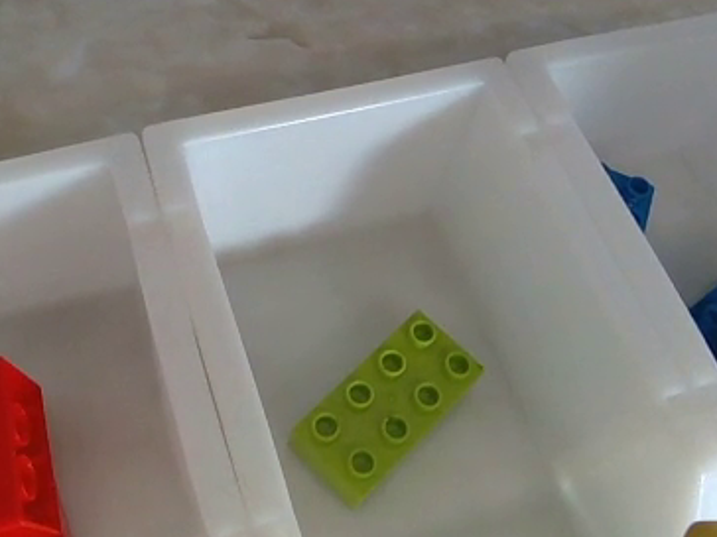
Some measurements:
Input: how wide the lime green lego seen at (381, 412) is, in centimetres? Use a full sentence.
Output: Measured across, the lime green lego seen at (381, 412) comes to 3.1 cm.
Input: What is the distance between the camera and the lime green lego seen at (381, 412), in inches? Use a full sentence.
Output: The distance between the lens and the lime green lego seen at (381, 412) is 10.0 in.
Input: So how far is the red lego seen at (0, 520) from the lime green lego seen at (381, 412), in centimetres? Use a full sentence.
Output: distance from the red lego seen at (0, 520) to the lime green lego seen at (381, 412) is roughly 12.0 cm
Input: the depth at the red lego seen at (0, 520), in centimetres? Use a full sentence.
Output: Measured from the camera, the red lego seen at (0, 520) is 20.1 cm away.
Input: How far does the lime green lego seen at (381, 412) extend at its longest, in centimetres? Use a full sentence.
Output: The estimated length of the lime green lego seen at (381, 412) is 6.5 cm.
